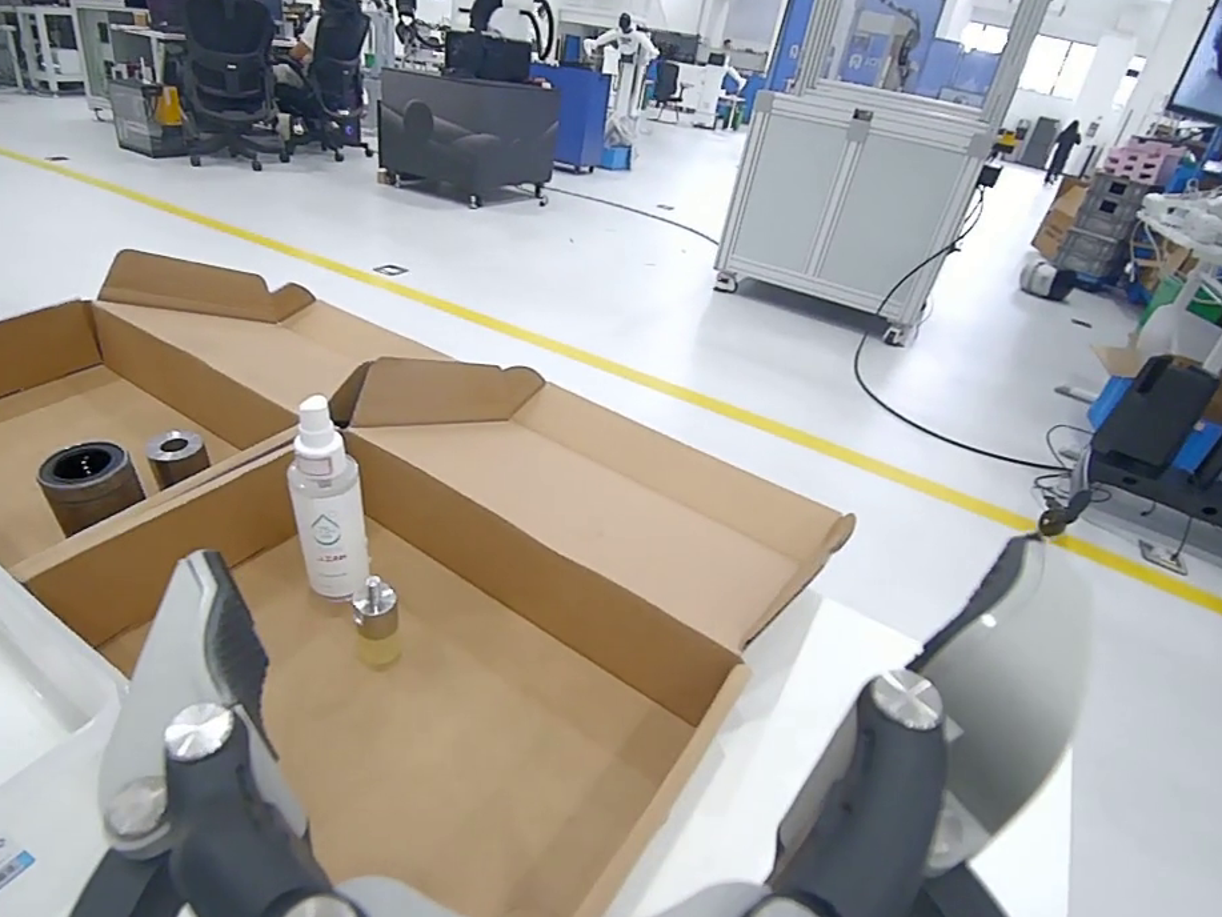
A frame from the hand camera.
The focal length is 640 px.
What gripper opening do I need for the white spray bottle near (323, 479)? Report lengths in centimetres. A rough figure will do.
4
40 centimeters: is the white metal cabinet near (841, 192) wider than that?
yes
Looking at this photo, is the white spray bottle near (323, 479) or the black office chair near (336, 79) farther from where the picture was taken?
black office chair
